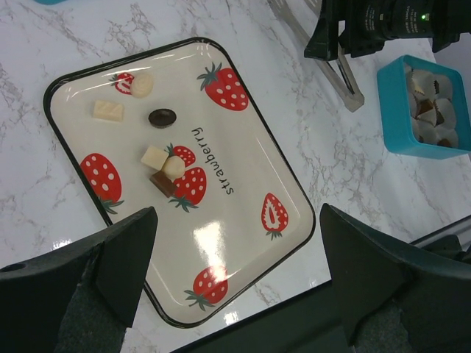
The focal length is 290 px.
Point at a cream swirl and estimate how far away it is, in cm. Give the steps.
Pixel: (141, 84)
Opposite edges: (142, 73), (142, 98)
Size in the image = 98 - 73 = 25 px
Actual size ≈ 3.4 cm
Depth = focal length · actual size / size in the image = 290 · 3.4 / 25 = 39.4 cm
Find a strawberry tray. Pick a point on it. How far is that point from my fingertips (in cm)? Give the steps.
Where the fingertips would meet: pixel (236, 213), depth ≈ 14.9 cm
Strawberry tray: pixel (243, 243), depth ≈ 41.4 cm
Ahead = object depth - fingertip depth = 41.4 - 14.9 = 26.5 cm
Right of the fingertips ≈ 0.6 cm
Down from the fingertips ≈ 7.6 cm
Total distance = √(ahead² + right² + down²) = √(26.5² + 0.6² + 7.6²) = 27.6 cm
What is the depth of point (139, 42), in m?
0.415
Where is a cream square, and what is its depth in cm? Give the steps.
Pixel: (108, 110)
Opposite edges: (107, 120), (110, 101)
Size in the image = √((110 - 107)² + (120 - 101)²) = 19 px
Actual size ≈ 2.4 cm
Depth = focal length · actual size / size in the image = 290 · 2.4 / 19 = 36.6 cm
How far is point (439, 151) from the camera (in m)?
0.558
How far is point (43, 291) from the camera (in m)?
0.064
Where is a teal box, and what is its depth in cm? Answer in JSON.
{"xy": [390, 103], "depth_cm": 55.7}
